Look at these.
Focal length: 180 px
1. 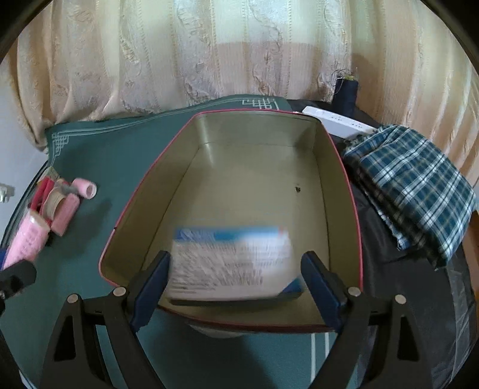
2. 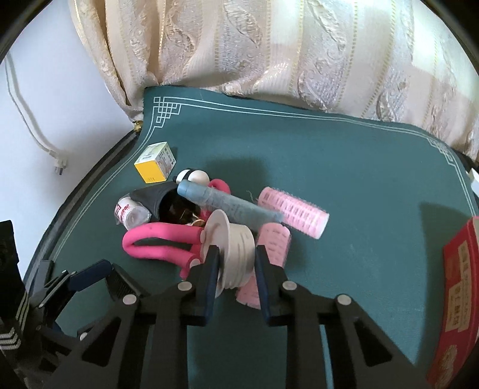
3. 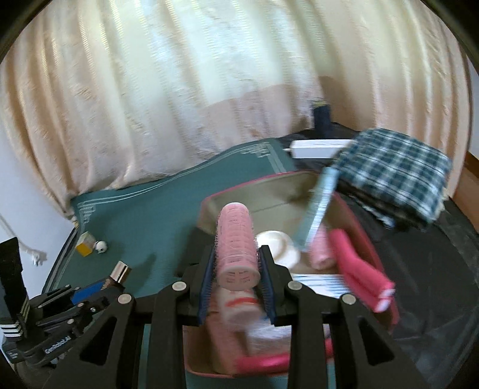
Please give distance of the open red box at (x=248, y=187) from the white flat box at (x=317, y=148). Around 20.8 cm
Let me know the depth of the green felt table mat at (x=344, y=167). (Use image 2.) Around 21.6 cm
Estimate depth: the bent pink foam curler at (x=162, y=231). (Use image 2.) Around 15.7 cm
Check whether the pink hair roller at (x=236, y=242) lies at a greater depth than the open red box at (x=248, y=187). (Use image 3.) No
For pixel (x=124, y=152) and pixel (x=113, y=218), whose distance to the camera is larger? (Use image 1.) Pixel (x=124, y=152)
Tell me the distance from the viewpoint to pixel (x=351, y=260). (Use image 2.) Around 14.0 cm
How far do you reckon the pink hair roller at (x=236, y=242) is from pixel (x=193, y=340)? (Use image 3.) Around 10.8 cm
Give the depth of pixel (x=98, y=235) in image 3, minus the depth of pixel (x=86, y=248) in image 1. 27.7 cm
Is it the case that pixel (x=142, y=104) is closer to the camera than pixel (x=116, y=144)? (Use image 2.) Yes
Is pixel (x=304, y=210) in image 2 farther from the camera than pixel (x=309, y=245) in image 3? No
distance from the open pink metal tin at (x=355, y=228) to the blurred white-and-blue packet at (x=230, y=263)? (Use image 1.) Around 9.0 cm
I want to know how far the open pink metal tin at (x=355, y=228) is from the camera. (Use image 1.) Around 10.9 cm
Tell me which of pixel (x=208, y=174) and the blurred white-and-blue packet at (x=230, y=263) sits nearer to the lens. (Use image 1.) The blurred white-and-blue packet at (x=230, y=263)
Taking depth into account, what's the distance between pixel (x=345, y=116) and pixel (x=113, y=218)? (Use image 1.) Around 46.7 cm
